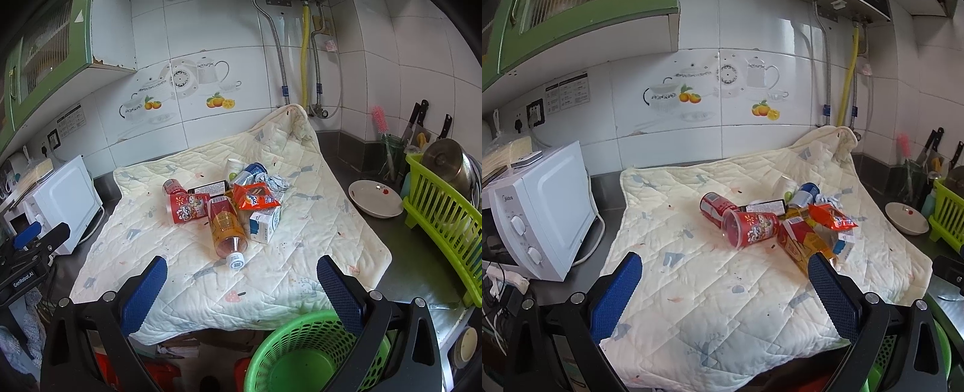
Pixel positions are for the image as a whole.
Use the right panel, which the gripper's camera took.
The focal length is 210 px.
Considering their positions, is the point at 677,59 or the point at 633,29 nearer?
the point at 633,29

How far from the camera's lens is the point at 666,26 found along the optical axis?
10.80 inches

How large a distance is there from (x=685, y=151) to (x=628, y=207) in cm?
25.6

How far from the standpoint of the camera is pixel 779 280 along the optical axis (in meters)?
0.363

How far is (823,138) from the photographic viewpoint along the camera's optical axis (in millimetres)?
587

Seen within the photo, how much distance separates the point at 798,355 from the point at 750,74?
2.370 feet

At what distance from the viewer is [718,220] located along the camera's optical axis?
0.495 m

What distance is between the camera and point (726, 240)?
0.476 metres

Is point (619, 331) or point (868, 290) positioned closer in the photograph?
point (619, 331)

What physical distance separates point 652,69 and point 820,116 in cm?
59.6

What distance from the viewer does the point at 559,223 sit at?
350 mm

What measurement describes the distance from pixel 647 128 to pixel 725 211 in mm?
350

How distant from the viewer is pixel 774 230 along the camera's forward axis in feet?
1.495

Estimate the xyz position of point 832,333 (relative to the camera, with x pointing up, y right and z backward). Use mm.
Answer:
(-242, 192, -265)

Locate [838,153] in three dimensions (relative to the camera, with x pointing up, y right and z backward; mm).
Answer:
(140, 380, -592)

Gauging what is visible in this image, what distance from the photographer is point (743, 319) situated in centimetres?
29.2

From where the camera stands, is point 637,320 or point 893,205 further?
point 893,205
